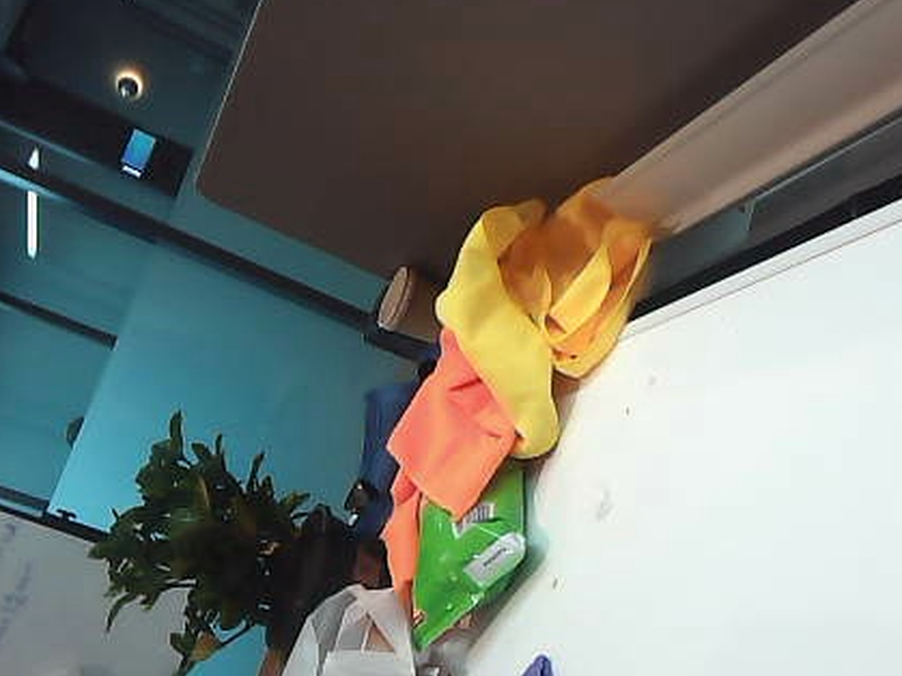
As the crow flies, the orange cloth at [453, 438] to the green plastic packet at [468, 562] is 124 mm.
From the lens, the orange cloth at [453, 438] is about 843 mm away.
